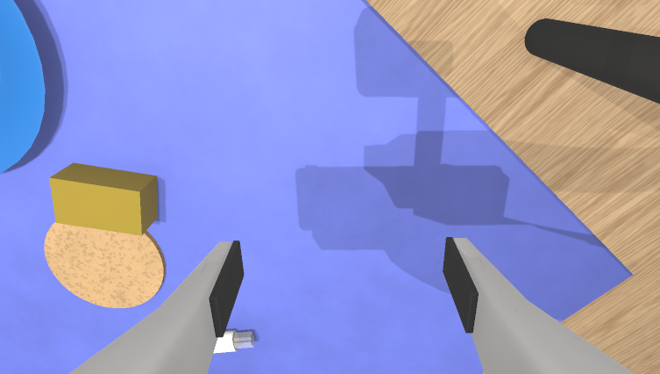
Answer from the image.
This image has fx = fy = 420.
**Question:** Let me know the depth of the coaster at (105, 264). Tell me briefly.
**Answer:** Roughly 340 millimetres from the viewpoint.

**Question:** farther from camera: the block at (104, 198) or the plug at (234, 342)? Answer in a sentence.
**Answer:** The farther one is the plug.

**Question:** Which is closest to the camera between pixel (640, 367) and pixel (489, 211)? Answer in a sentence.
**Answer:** I'd say pixel (489, 211).

